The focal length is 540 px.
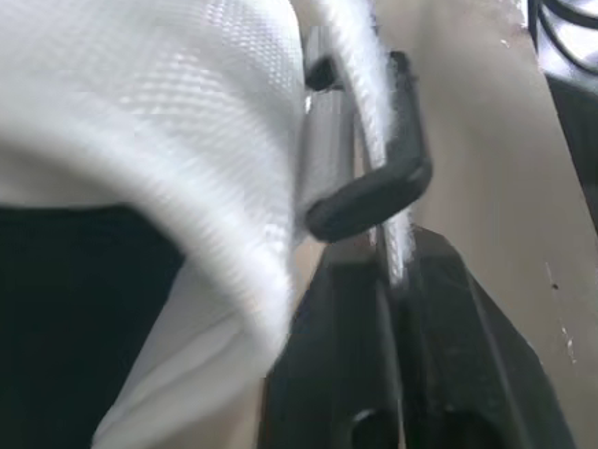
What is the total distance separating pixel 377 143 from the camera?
67mm

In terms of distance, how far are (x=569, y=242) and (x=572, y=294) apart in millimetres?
25

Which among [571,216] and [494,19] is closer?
[571,216]

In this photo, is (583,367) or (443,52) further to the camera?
(443,52)

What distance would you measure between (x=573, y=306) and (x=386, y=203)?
12.4cm

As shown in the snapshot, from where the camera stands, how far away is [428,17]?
25.9 centimetres

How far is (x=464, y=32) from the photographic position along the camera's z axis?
0.267 m

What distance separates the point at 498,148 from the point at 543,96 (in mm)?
73

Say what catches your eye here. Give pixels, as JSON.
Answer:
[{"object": "thin white strap", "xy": [351, 45]}]

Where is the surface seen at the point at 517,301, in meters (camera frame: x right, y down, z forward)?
(0.064, 0.022, 0.153)

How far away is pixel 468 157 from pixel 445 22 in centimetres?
10.6

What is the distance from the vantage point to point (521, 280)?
16.0 centimetres

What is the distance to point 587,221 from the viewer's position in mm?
195

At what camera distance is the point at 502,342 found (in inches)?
2.47

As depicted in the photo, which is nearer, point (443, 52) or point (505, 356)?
point (505, 356)

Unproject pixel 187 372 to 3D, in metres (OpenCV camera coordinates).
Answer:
(-0.015, 0.020, 0.075)

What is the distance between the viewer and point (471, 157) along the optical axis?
0.633 feet

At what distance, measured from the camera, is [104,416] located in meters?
0.091
